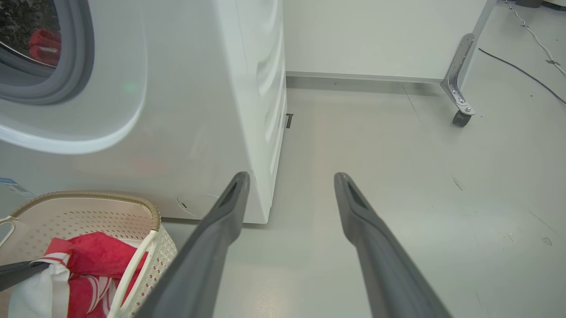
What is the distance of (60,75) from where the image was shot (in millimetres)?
235

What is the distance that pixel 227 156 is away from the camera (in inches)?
11.26

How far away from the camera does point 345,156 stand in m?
0.595

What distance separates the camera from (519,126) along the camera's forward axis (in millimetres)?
663

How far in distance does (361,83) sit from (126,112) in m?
0.828

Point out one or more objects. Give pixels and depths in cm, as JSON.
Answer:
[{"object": "glossy white washing machine", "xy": [198, 88], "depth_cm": 21.5}]

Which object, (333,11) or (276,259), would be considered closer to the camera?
(276,259)

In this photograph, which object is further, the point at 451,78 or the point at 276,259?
the point at 451,78

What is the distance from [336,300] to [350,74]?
69.6 centimetres

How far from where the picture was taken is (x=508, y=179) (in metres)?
0.522

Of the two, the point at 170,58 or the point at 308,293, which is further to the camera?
the point at 308,293

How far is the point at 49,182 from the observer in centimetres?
38.5

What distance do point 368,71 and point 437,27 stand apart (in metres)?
0.222

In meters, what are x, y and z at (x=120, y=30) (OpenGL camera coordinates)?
(-0.149, 0.117, -0.196)

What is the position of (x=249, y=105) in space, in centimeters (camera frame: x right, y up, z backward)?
(-3.8, 6.2, -26.1)

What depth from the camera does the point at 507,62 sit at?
0.977 meters

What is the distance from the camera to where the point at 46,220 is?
1.200 feet

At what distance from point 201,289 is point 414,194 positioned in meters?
0.562
